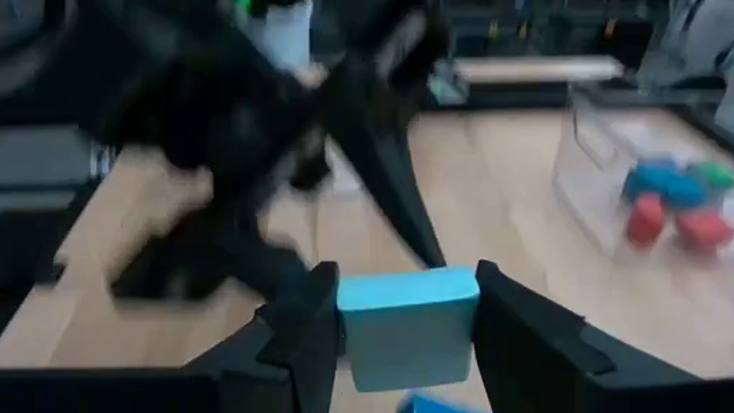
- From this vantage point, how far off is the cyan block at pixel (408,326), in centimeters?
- Roughly 9.1 centimeters from the viewpoint.
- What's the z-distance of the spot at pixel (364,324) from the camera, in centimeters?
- Roughly 8.9 centimeters from the viewpoint.
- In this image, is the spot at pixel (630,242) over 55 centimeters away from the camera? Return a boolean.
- false
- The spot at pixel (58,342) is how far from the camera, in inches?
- It's 12.5 inches away.
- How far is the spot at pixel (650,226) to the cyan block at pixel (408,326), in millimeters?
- It's about 383 millimeters.
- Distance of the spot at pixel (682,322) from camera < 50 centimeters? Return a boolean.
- true
